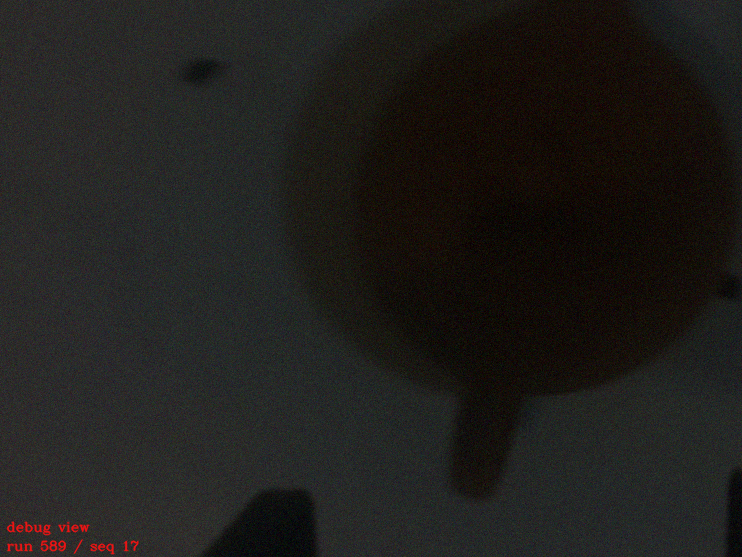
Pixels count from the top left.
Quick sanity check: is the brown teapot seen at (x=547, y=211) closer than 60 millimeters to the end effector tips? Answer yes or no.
No
